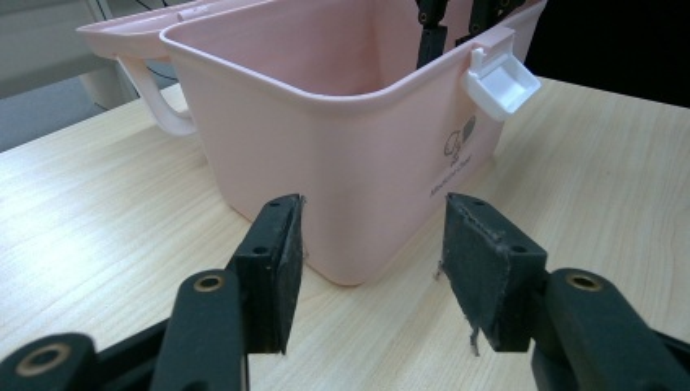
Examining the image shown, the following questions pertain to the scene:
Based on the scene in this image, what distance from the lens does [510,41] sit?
0.18 metres

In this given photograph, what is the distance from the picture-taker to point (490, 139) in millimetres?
279

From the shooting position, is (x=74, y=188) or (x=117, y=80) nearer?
(x=74, y=188)

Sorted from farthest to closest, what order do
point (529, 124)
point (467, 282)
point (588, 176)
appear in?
point (529, 124), point (588, 176), point (467, 282)

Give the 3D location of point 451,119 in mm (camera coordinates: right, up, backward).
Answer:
(60, 41, -195)

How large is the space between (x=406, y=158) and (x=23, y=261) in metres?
0.26

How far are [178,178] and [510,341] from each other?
0.29 m

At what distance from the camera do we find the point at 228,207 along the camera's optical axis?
27.1cm

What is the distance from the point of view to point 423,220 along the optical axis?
242 mm

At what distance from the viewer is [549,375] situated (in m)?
0.06

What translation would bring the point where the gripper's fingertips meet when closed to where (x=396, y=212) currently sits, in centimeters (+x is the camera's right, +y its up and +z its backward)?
(1.9, -0.3, -8.3)

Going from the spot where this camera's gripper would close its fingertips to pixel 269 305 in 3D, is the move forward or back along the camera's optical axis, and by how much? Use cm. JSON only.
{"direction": "back", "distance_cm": 3.9}

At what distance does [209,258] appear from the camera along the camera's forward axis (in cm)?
23.4

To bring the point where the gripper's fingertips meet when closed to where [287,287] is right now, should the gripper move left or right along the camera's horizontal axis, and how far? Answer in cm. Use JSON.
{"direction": "left", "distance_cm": 2.4}

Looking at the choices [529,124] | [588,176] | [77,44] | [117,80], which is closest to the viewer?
[588,176]

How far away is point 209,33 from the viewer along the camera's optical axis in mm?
227

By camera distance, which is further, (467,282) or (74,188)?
(74,188)

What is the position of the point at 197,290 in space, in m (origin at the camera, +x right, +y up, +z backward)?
(-0.028, -0.018, -0.066)

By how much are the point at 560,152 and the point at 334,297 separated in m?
0.25

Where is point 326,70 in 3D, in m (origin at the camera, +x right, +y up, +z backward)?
(-0.016, 0.114, -0.324)

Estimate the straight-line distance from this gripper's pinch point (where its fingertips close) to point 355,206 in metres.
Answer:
0.06

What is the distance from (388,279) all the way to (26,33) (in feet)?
5.00

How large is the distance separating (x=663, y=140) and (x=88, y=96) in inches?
88.61

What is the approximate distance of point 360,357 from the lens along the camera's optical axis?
18.2cm

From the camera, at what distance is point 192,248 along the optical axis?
24.1cm

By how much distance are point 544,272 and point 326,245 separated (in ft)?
0.43

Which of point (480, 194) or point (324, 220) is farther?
point (480, 194)
